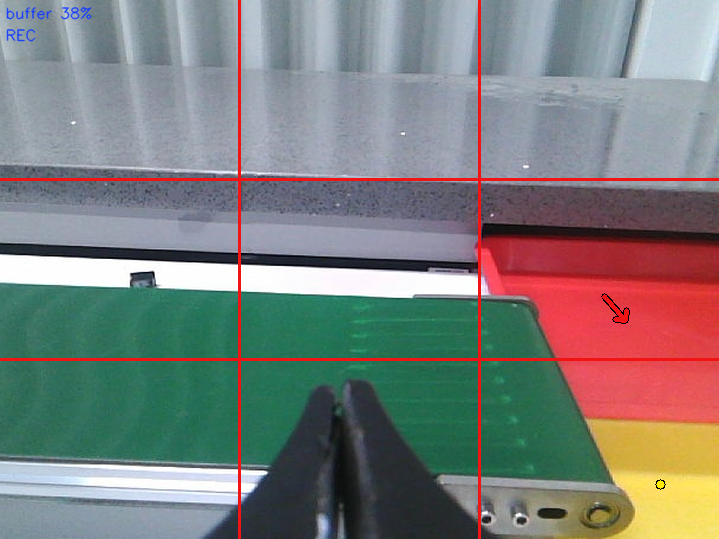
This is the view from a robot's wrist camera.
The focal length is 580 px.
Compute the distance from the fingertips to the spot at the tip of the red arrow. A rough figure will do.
0.43m

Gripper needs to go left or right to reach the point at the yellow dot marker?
Right

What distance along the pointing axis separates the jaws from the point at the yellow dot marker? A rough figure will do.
0.17m

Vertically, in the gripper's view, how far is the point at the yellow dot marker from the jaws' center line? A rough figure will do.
Down: 0.16m

